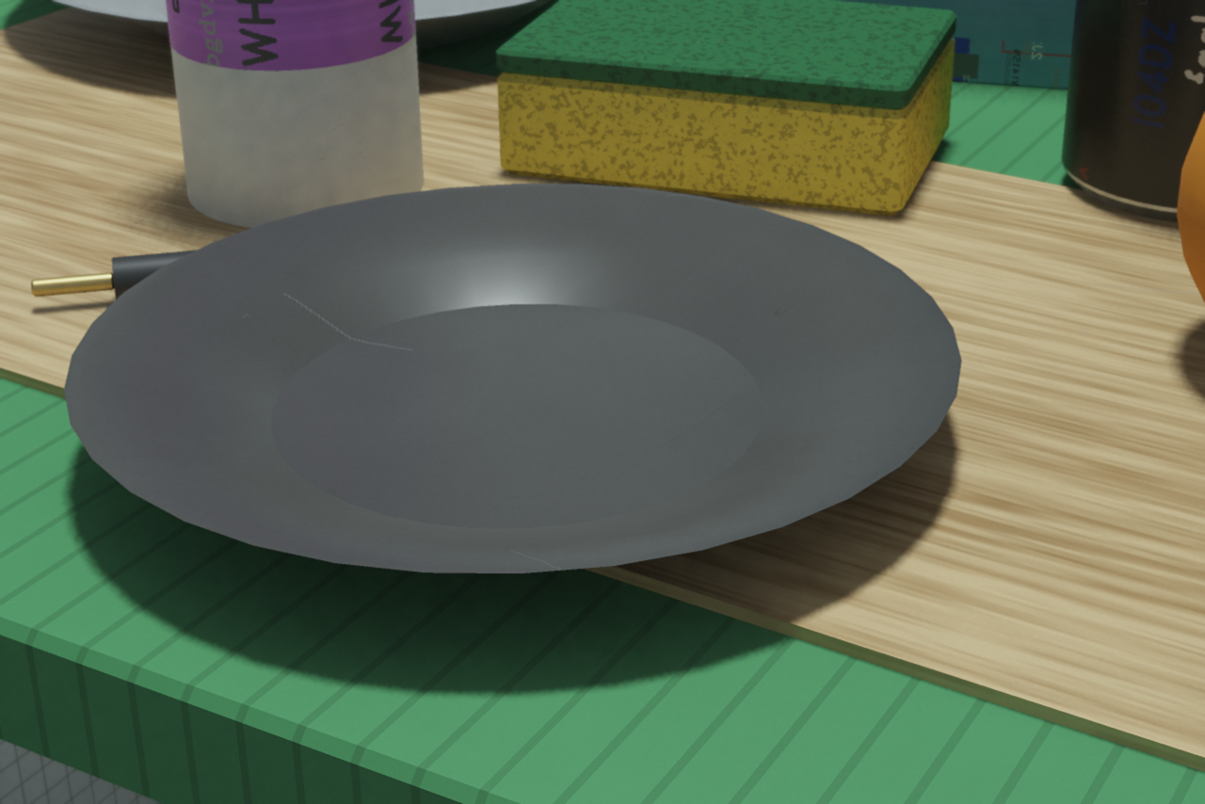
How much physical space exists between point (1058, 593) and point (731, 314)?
111 mm

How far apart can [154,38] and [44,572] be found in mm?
317

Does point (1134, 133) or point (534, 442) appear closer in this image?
point (534, 442)

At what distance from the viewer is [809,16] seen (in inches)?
21.03

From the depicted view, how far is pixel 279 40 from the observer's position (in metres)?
0.474

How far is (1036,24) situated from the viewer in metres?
0.583

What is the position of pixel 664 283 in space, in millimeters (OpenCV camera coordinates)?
(13, -26, 443)

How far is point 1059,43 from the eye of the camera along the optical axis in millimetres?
584

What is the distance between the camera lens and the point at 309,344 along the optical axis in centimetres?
42.4

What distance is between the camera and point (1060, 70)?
1.926ft

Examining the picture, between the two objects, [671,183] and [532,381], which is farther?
[671,183]

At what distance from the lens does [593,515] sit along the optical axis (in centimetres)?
36.3

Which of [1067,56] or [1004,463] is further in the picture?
[1067,56]

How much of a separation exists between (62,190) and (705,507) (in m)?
0.242

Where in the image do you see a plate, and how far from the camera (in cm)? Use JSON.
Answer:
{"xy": [512, 378], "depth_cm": 41.2}

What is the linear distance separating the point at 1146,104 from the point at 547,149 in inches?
5.79

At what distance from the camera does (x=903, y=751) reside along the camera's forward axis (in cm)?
31.1

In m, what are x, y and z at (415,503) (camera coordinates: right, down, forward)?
(-0.034, 0.018, 0.367)
